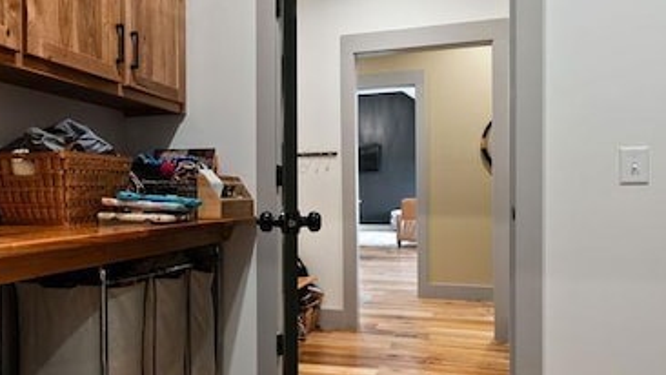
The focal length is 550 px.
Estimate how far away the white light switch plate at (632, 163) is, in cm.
182.9
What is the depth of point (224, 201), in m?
2.010
